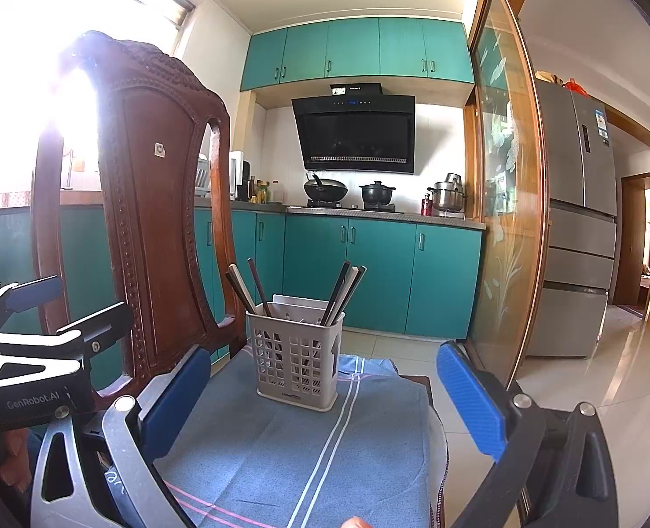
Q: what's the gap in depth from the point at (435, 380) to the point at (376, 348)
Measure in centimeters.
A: 33 centimeters
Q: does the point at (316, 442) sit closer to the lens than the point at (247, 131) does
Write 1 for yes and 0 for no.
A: 1
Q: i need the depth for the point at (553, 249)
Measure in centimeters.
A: 114 centimeters
